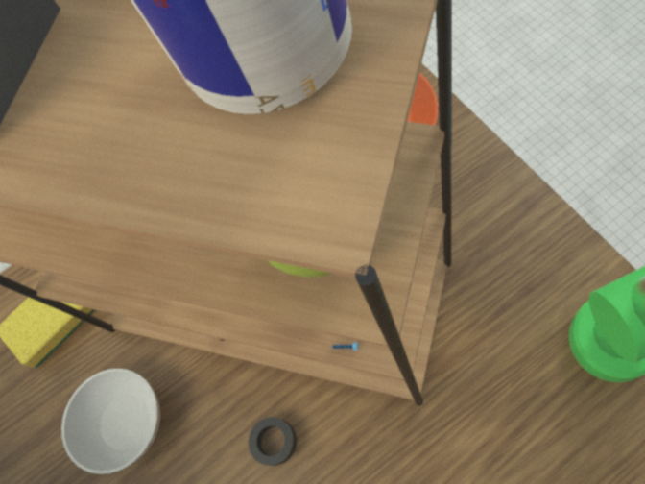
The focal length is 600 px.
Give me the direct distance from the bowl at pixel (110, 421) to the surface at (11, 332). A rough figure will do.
It comes to 17 centimetres.
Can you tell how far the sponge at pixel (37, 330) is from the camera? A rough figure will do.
It's roughly 77 centimetres from the lens.
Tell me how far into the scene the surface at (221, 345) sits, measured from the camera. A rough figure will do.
I'd estimate 73 centimetres.
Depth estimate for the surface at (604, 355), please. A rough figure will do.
Roughly 62 centimetres.
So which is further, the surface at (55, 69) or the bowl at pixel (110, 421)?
My answer is the bowl at pixel (110, 421).
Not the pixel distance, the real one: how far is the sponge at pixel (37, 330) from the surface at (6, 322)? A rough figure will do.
That's roughly 5 centimetres.
